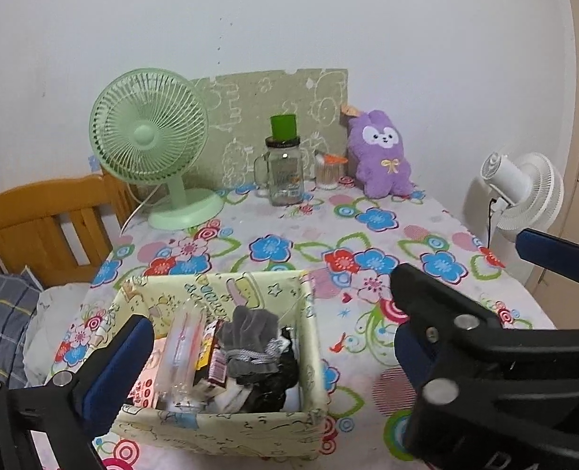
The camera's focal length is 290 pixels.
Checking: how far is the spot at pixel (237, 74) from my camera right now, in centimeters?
Roughly 58.6 cm from the viewpoint.
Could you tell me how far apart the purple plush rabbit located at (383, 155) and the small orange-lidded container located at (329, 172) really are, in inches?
roughly 5.2 in
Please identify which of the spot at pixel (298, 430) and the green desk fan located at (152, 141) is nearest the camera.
That's the spot at pixel (298, 430).
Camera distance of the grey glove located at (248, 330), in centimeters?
Approximately 20.6 cm.
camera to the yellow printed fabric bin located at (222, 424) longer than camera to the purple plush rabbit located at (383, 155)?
no
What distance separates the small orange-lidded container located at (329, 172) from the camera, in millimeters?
Estimated at 658 mm.
